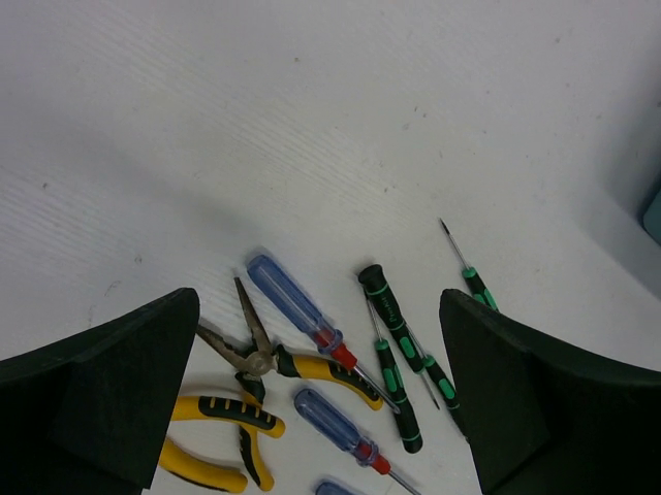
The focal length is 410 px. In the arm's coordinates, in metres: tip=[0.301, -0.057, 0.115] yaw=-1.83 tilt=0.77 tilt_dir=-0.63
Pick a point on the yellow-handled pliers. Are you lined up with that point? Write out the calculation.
Yellow-handled pliers: pixel (202, 473)
Going straight down, the gripper lands at: (264, 248)
Error right in the picture ≈ -0.047 m
Error up in the picture ≈ -0.149 m
Picture right, in the arm's axes = (cos(yaw), sin(yaw)) = (cos(-1.83), sin(-1.83)) = (-0.256, -0.967)
Picture up, in the arm's axes = (-sin(yaw), cos(yaw)) = (0.967, -0.256)
Move = error right × picture right + error up × picture up = -0.047 × (-0.256, -0.967) + (-0.149) × (0.967, -0.256) = (-0.132, 0.084) m
Target = tip + move = (0.301, -0.057) + (-0.132, 0.084) = (0.169, 0.027) m
Distance to move = √((-0.132)² + 0.084²) = 0.156 m
Lined up (within 0.02 m)? 0.156 ≥ 0.02, so no
